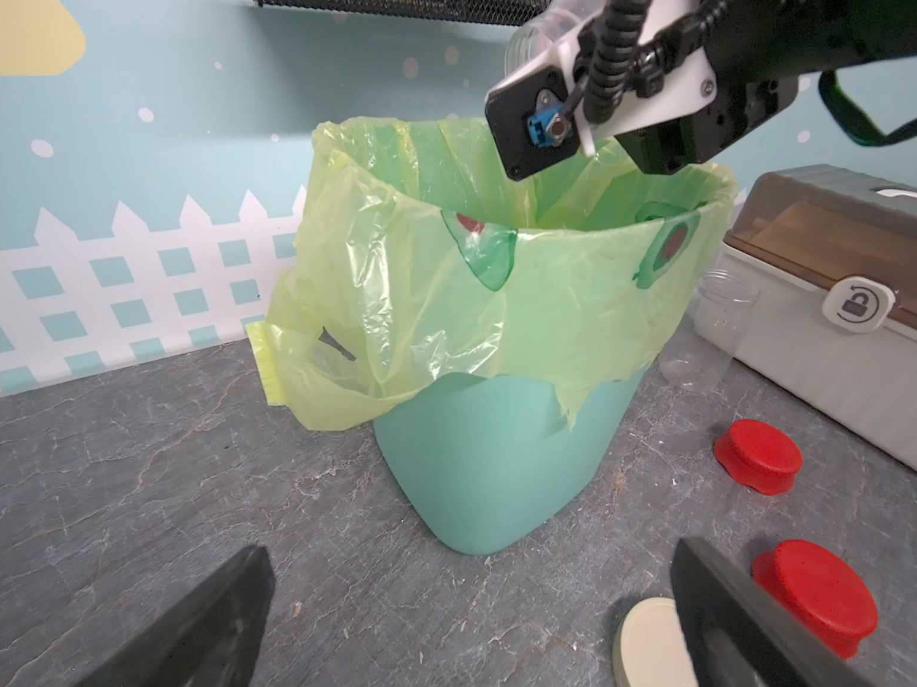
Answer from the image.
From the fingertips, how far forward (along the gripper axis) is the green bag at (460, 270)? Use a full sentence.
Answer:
In the gripper's forward direction, the gap from the tips to the green bag at (460, 270) measures 3.3 in.
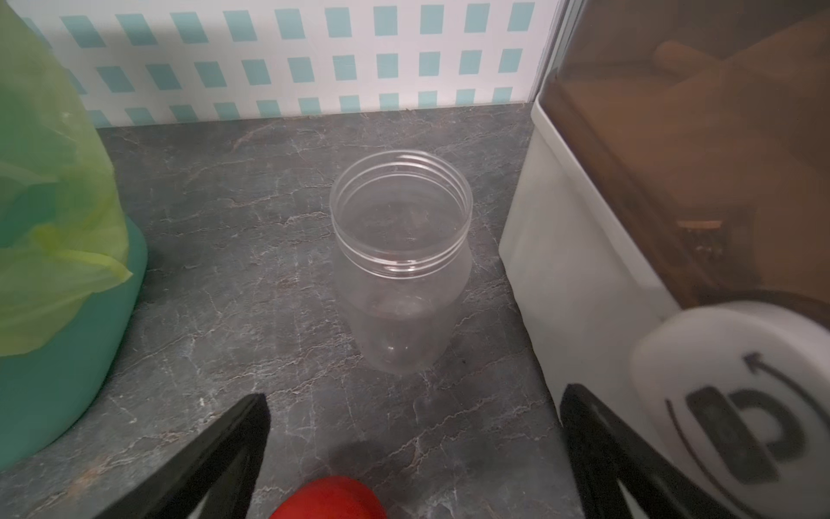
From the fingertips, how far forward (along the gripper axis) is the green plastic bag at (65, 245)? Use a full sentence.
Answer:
In the gripper's forward direction, the gap from the tips to the green plastic bag at (65, 245) measures 3.1 in.
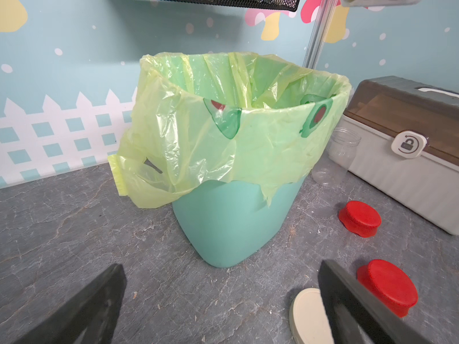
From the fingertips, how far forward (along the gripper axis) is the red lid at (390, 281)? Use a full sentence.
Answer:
In the gripper's forward direction, the gap from the tips to the red lid at (390, 281) measures 4.8 in.
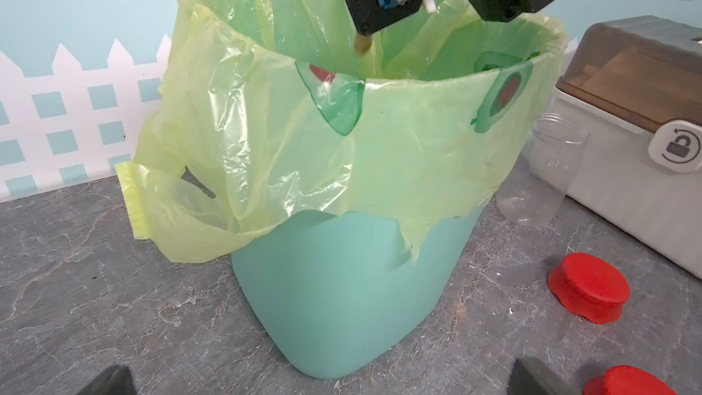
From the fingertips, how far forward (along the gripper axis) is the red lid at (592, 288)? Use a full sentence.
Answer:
In the gripper's forward direction, the gap from the tips to the red lid at (592, 288) measures 9.1 in.
